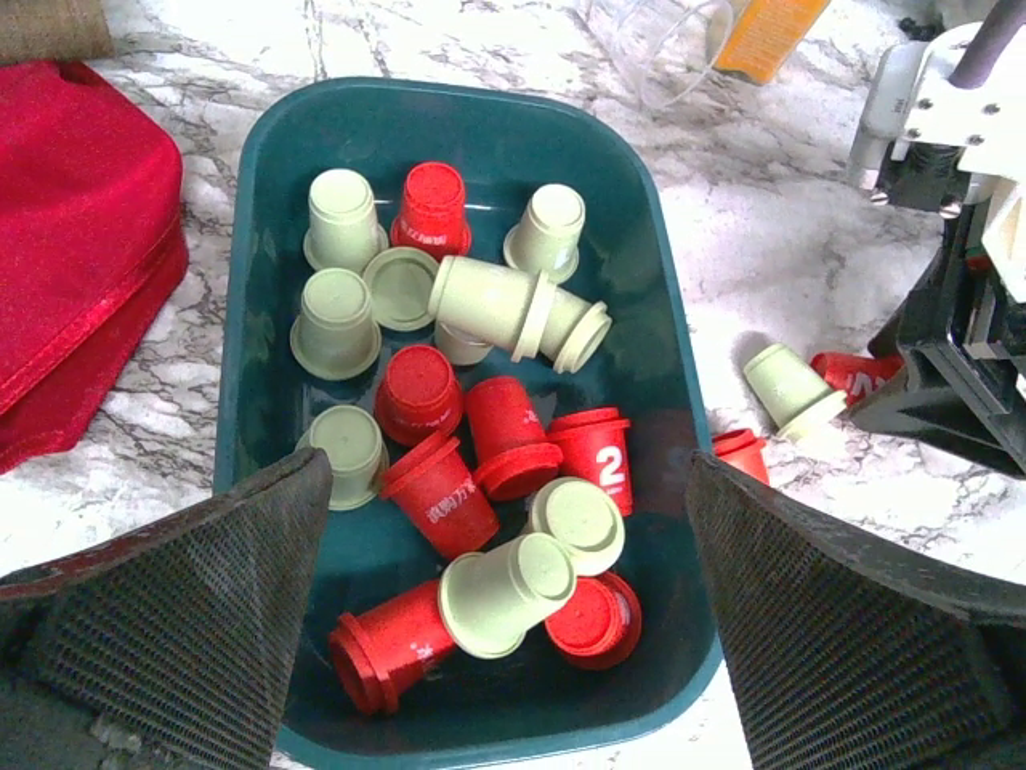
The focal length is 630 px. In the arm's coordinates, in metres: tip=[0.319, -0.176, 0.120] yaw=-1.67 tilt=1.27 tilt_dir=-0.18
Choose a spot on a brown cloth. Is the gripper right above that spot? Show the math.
Brown cloth: pixel (61, 31)
Spot straight below the gripper: (435, 524)
Gap right in the image: about -0.159 m
Gap up in the image: about 0.180 m
Image right, in the arm's axes = (cos(yaw), sin(yaw)) = (cos(-1.67), sin(-1.67)) = (-0.099, -0.995)
Image up, in the arm's axes = (-sin(yaw), cos(yaw)) = (0.995, -0.099)
Move = gap right * image right + gap up * image up = -0.159 * (-0.099, -0.995) + 0.180 * (0.995, -0.099) = (0.195, 0.140) m
Target = tip + move = (0.319, -0.176) + (0.195, 0.140) = (0.514, -0.036) m
Distance to move = sqrt(0.195^2 + 0.140^2) = 0.240 m
Lined up (within 0.02 m)? 0.240 >= 0.02, so no
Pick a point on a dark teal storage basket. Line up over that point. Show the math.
Dark teal storage basket: pixel (521, 706)
Spot straight below the gripper: (435, 524)
Gap right in the image: about 0.032 m
Gap up in the image: about -0.060 m
Image right, in the arm's axes = (cos(yaw), sin(yaw)) = (cos(-1.67), sin(-1.67)) = (-0.099, -0.995)
Image up, in the arm's axes = (-sin(yaw), cos(yaw)) = (0.995, -0.099)
Move = gap right * image right + gap up * image up = 0.032 * (-0.099, -0.995) + (-0.060) * (0.995, -0.099) = (-0.063, -0.026) m
Target = tip + move = (0.319, -0.176) + (-0.063, -0.026) = (0.256, -0.202) m
Distance to move = sqrt((-0.063)^2 + (-0.026)^2) = 0.068 m
Lined up already (within 0.02 m)? 0.068 >= 0.02, so no
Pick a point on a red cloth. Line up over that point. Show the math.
Red cloth: pixel (93, 257)
Spot straight below the gripper: (435, 524)
Gap right in the image: about -0.139 m
Gap up in the image: about 0.100 m
Image right, in the arm's axes = (cos(yaw), sin(yaw)) = (cos(-1.67), sin(-1.67)) = (-0.099, -0.995)
Image up, in the arm's axes = (-sin(yaw), cos(yaw)) = (0.995, -0.099)
Move = gap right * image right + gap up * image up = -0.139 * (-0.099, -0.995) + 0.100 * (0.995, -0.099) = (0.113, 0.128) m
Target = tip + move = (0.319, -0.176) + (0.113, 0.128) = (0.432, -0.048) m
Distance to move = sqrt(0.113^2 + 0.128^2) = 0.171 m
Lined up already (within 0.02 m)? 0.171 >= 0.02, so no
